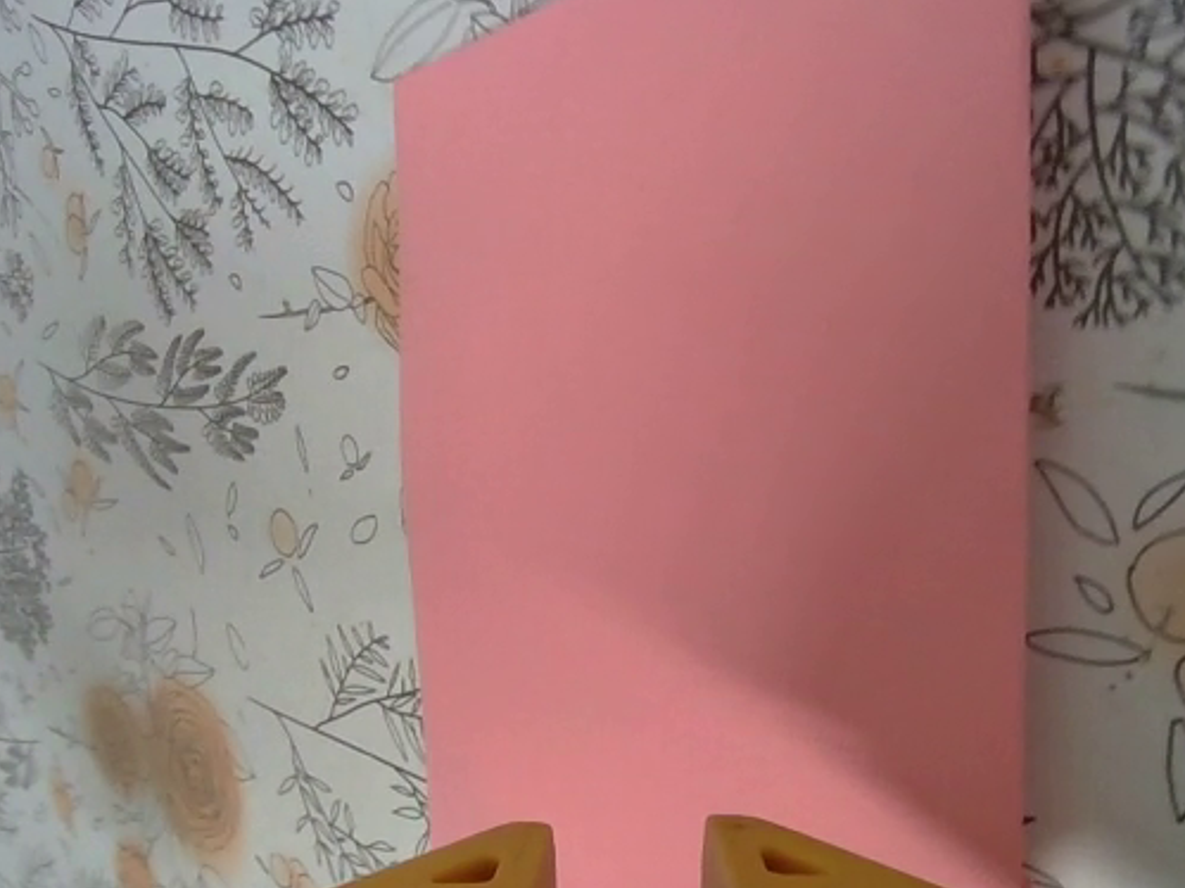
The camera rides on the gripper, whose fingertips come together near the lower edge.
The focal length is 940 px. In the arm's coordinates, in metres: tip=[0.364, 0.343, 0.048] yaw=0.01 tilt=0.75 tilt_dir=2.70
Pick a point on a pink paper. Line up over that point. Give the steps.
Pink paper: at (713, 200)
Going straight down, the gripper lands at: (782, 771)
Error right in the picture ~ -0.009 m
Error up in the picture ~ 0.069 m
Picture right, in the arm's axes = (cos(yaw), sin(yaw)) = (cos(0.01), sin(0.01)) = (1.000, 0.010)
Picture up, in the arm's axes = (-sin(yaw), cos(yaw)) = (-0.010, 1.000)
Move = error right * picture right + error up * picture up = -0.009 * (1.000, 0.010) + 0.069 * (-0.010, 1.000) = (-0.010, 0.069) m
New position = tip + move = (0.364, 0.343) + (-0.010, 0.069) = (0.354, 0.412) m
Distance to move = sqrt((-0.010)**2 + 0.069**2) = 0.070 m
Lined up to begin with (within 0.02 m)? 0.070 >= 0.02, so no
